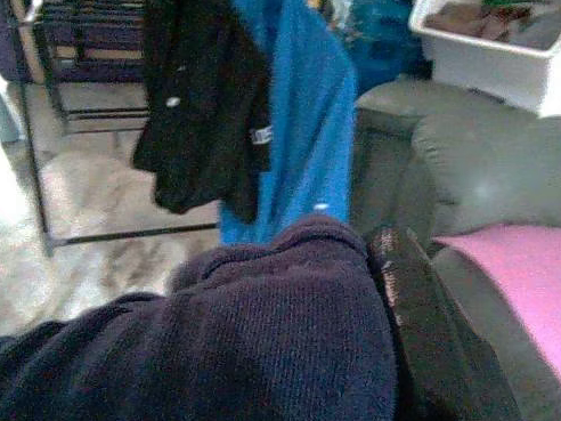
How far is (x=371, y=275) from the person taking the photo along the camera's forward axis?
0.247ft

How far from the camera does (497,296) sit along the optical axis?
0.64m

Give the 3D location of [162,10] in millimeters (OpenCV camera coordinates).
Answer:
(-179, -304, 721)

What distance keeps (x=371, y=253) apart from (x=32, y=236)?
1.36 metres

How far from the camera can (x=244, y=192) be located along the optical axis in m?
0.85

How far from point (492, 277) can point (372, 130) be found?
1.421ft

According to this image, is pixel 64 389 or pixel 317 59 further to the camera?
pixel 317 59

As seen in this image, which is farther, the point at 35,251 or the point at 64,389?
the point at 35,251

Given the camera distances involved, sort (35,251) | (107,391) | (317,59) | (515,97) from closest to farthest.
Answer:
(107,391) < (317,59) < (515,97) < (35,251)

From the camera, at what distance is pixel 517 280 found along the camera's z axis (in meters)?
0.65

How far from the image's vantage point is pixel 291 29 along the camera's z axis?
2.445 ft

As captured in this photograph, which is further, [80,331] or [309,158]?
[309,158]

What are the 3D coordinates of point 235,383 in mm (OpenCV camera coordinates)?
(-6, 24, 63)

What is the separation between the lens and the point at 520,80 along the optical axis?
88.6 centimetres

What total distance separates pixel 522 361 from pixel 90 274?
98.1cm

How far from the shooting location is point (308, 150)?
0.79 metres

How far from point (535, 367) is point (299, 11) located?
0.62 metres

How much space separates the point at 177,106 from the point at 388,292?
2.381ft

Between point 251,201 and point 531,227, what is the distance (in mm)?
501

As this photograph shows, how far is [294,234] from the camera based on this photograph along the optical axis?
0.10 m

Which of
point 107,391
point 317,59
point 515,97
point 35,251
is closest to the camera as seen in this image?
point 107,391

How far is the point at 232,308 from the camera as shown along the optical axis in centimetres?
7.0

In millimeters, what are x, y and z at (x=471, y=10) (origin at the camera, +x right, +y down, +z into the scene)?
(408, -426, 971)
